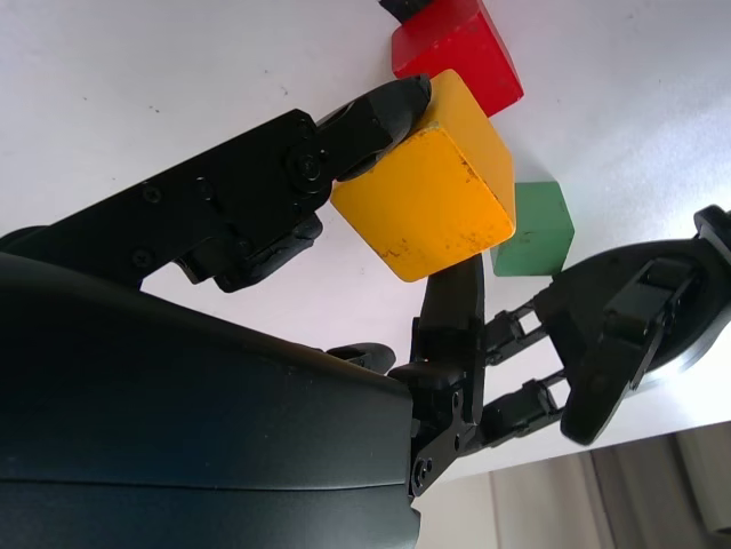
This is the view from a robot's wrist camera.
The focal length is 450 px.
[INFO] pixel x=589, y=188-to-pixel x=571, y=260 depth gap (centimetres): 6.0
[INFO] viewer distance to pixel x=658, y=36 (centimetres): 24.3
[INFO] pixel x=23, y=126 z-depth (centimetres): 30.6
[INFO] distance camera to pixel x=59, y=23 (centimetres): 25.1
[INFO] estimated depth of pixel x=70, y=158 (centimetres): 32.3
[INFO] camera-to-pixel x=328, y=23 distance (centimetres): 24.3
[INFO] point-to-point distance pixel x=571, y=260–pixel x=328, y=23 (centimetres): 26.9
